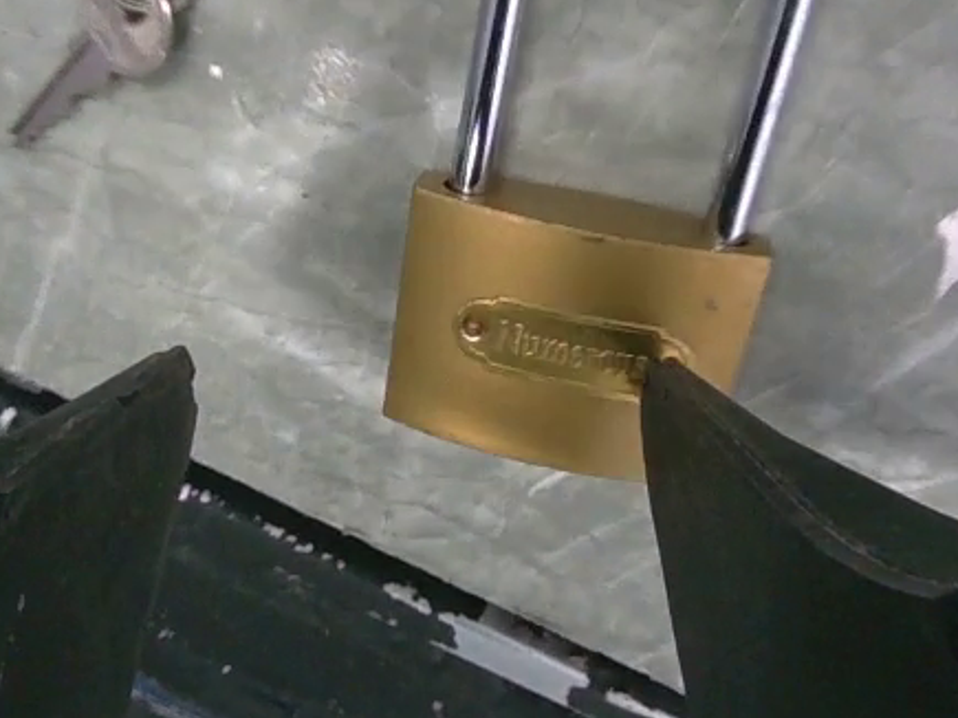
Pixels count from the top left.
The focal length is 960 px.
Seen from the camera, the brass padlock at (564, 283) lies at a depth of 149 mm.
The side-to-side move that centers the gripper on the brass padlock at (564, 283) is 24 mm to the right.
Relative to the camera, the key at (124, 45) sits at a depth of 157 mm.
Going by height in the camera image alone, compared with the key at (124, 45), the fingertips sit lower.
